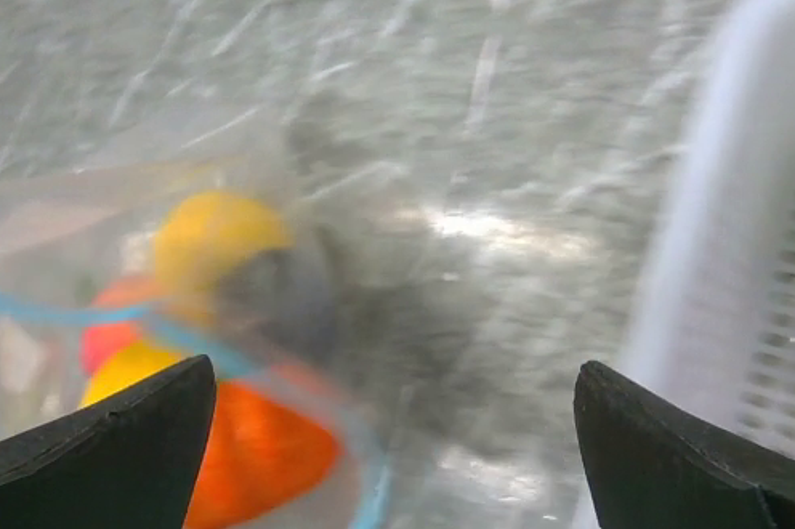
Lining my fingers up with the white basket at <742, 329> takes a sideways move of 6.1 inches right.
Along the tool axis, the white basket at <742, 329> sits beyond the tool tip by 3.6 inches.
